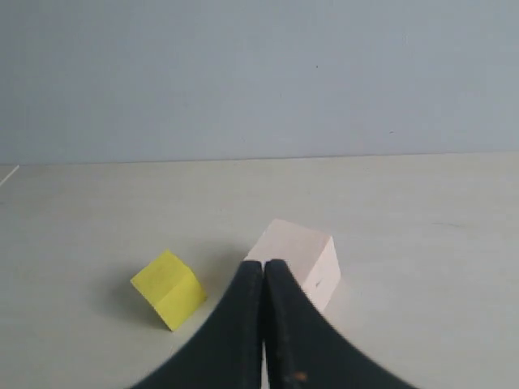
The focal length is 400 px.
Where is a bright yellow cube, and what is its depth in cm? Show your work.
Position in the image: (166, 283)
Edge pixels: (150, 263), (191, 312)
Apparent size = √((191 − 150)² + (312 − 263)²) = 64 px
True size ≈ 8.2 cm
Distance = focal length × true size / apparent size = 400 × 8.2 / 64 = 51.2 cm
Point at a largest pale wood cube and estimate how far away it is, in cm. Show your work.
Position in the image: (306, 249)
Edge pixels: (264, 231), (338, 282)
Apparent size = √((338 − 264)² + (282 − 231)²) = 90 px
True size ≈ 11.0 cm
Distance = focal length × true size / apparent size = 400 × 11.0 / 90 = 48.9 cm
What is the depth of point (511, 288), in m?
0.435
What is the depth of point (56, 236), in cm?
71.9
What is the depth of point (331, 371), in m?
0.065
